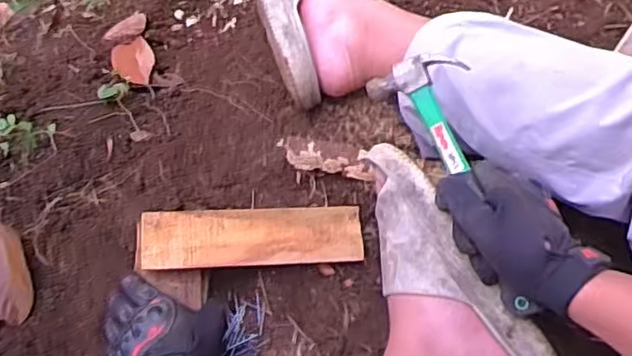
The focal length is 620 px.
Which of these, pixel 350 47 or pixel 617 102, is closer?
pixel 617 102

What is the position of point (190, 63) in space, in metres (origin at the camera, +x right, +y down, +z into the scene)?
(-0.210, -0.191, 1.038)

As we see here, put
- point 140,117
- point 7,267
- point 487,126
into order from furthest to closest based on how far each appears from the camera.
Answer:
point 140,117 → point 7,267 → point 487,126

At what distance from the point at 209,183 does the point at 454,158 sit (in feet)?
1.080

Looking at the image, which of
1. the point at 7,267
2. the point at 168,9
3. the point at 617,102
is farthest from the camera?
the point at 168,9

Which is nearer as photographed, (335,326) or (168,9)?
(335,326)

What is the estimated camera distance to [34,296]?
2.621ft

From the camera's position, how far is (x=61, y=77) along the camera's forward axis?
1.070 metres

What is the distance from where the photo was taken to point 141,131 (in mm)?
950

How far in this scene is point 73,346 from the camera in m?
0.753

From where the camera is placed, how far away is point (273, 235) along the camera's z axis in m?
0.691

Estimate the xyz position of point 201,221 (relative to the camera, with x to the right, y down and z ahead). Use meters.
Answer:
(-0.126, 0.047, 0.683)

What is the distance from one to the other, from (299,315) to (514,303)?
0.811 feet

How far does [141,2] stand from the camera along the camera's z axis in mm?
1134

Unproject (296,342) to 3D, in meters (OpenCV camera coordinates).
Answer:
(-0.022, 0.184, 0.698)

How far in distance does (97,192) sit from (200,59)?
0.308m

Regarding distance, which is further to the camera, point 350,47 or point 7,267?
point 7,267

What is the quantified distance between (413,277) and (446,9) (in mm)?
357

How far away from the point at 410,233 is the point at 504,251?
104 mm

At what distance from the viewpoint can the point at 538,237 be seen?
1.711 feet

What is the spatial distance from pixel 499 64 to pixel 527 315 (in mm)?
253

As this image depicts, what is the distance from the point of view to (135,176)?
2.843 ft

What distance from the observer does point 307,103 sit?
0.740 m
